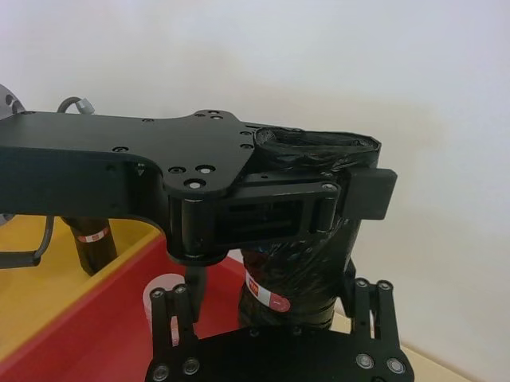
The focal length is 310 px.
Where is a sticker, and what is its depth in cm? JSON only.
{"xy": [269, 298], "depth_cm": 13.8}
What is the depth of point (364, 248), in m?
0.284
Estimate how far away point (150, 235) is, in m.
0.402
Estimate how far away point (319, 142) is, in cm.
12.2
